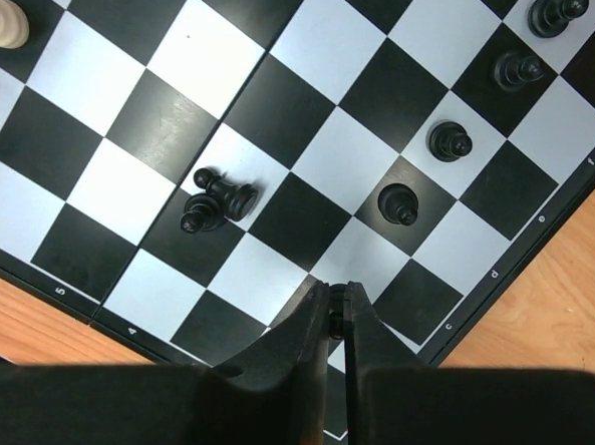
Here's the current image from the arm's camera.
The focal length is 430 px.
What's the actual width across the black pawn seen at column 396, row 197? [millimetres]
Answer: 16mm
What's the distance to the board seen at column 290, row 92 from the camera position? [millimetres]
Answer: 165mm
